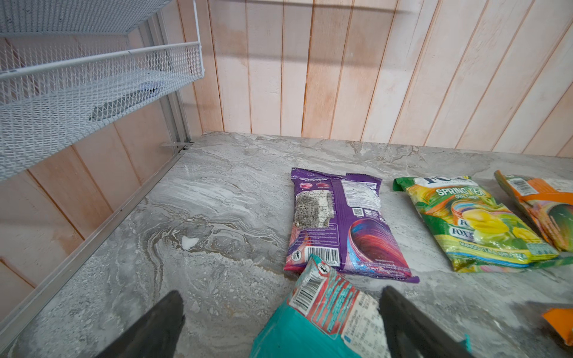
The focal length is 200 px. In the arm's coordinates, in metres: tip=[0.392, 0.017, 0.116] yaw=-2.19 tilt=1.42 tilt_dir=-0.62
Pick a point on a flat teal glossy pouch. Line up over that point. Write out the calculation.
Flat teal glossy pouch: pixel (294, 337)
Going straight down, the gripper lands: below the image
Gap right in the image: about 0.011 m
Gap up in the image: about 0.010 m
Image right, in the arm's axes = (cos(yaw), sin(yaw)) = (cos(-2.19), sin(-2.19)) = (-0.580, -0.814)
Image up, in the arm's axes = (-sin(yaw), cos(yaw)) = (0.814, -0.580)
Move = gap right * image right + gap up * image up = 0.011 * (-0.580, -0.814) + 0.010 * (0.814, -0.580) = (0.002, -0.015) m
Goal = tip + move = (0.392, 0.017) + (0.002, -0.015) = (0.394, 0.002) m
Length of the move = sqrt(0.002^2 + (-0.015)^2) = 0.015 m
Lined up before moving (within 0.02 m)? 0.015 < 0.02, so yes
